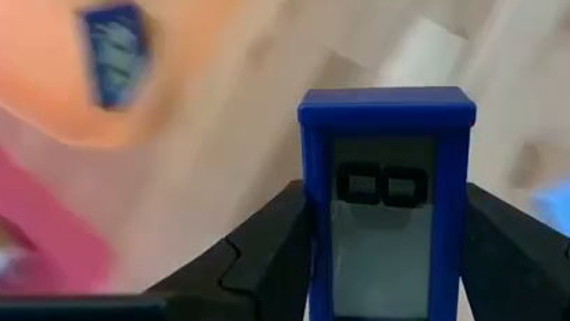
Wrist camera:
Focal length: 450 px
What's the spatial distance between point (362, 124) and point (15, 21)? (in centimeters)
30.1 cm or so.
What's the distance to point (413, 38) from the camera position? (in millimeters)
It's about 290 mm away.
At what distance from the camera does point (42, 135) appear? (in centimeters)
It's 30.5 cm away.
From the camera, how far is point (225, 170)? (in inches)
11.6 in.
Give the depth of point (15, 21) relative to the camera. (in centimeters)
Close to 30.6 cm.
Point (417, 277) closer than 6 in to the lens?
yes
